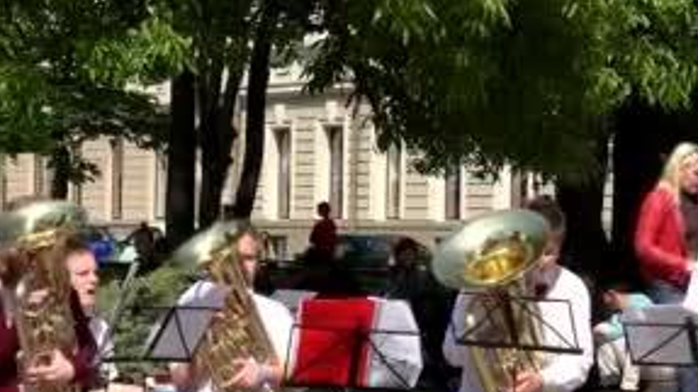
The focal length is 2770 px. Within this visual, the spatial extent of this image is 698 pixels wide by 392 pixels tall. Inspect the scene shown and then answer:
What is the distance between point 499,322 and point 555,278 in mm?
443

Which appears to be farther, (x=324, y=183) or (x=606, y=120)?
(x=324, y=183)

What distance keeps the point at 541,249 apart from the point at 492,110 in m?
10.4

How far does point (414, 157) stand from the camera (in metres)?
26.4

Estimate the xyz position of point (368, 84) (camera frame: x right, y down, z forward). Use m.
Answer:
(0.15, -0.86, 21.28)

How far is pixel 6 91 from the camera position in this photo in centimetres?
1820

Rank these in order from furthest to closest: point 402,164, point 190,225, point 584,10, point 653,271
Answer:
1. point 402,164
2. point 190,225
3. point 584,10
4. point 653,271

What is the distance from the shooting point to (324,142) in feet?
215

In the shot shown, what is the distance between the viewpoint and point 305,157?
6609 centimetres

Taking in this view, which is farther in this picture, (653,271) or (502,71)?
(502,71)

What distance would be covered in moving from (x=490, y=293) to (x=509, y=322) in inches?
5.3

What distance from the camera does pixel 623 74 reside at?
20555 millimetres

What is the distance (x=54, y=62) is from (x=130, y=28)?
28.3 inches

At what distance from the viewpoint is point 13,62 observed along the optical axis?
18531 mm

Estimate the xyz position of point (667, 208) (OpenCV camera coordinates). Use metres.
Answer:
(1.86, 0.07, 16.16)

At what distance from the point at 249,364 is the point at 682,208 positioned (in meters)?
6.93

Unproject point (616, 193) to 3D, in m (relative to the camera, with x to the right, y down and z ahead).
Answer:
(2.88, -0.03, 29.83)

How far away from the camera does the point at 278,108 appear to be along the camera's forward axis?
6732 centimetres

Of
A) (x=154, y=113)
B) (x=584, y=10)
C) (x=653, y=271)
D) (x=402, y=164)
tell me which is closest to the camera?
(x=653, y=271)

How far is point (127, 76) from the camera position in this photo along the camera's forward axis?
711 inches

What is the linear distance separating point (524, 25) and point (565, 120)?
100 centimetres

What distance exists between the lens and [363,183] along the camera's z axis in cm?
6429

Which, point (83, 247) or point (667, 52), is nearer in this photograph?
point (83, 247)
